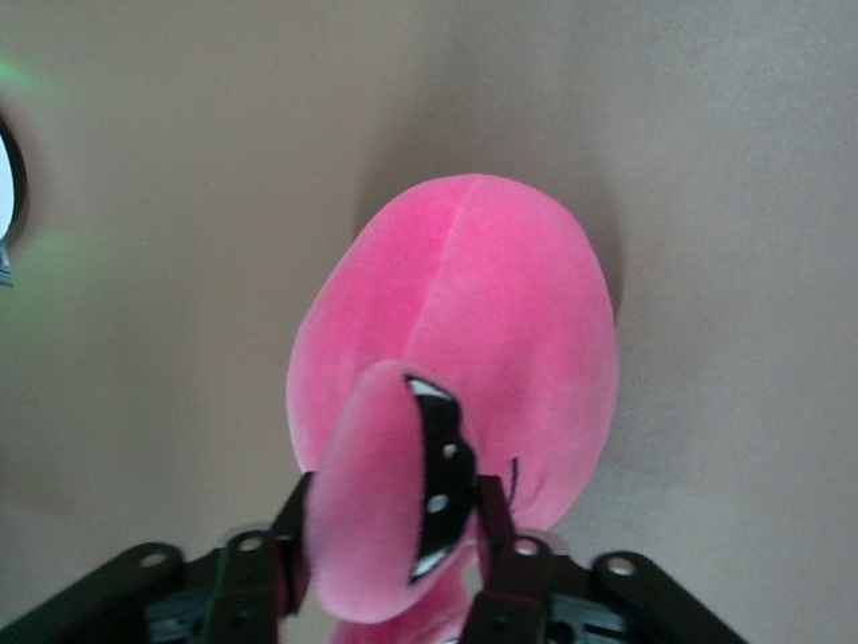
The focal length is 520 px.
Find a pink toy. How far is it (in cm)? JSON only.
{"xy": [453, 354], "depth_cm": 15.0}
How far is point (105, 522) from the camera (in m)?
0.494
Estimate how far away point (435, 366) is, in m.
0.148
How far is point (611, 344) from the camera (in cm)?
19.2
